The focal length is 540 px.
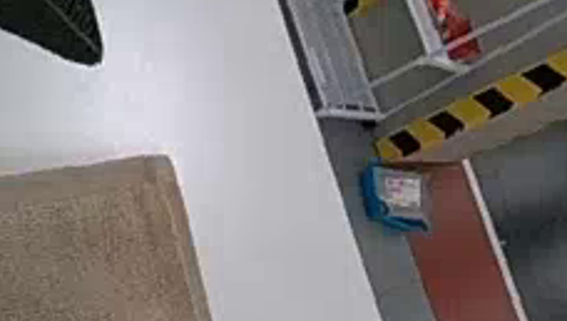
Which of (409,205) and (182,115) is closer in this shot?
(182,115)

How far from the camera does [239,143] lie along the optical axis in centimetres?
38.3

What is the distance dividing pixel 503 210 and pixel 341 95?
1593 mm

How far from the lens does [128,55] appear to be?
34.5cm

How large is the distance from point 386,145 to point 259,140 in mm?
1804

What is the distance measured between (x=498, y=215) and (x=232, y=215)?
2889 millimetres

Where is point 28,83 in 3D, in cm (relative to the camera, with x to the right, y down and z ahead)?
(-13.3, -4.0, 29.3)

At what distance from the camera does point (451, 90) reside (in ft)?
6.379

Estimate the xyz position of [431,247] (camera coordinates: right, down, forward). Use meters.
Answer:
(0.627, 0.369, 2.233)

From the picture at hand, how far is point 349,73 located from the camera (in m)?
2.115

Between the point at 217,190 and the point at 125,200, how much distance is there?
8.0 centimetres

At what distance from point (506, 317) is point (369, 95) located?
131.8 centimetres

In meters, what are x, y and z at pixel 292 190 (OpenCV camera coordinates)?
(0.007, 0.023, 0.400)

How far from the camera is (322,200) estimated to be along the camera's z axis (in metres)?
0.420

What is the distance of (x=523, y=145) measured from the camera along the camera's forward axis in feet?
12.532

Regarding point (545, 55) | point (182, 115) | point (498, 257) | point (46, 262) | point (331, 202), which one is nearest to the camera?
point (46, 262)

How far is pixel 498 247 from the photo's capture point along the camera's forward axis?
2772 millimetres

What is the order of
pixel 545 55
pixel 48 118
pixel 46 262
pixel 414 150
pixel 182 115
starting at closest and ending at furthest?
1. pixel 46 262
2. pixel 48 118
3. pixel 182 115
4. pixel 545 55
5. pixel 414 150

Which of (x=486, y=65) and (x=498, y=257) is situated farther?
(x=498, y=257)

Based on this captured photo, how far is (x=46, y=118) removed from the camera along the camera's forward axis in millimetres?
291

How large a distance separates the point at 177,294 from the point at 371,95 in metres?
1.938

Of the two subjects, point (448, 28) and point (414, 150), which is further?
point (414, 150)

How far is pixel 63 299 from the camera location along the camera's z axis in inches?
9.59
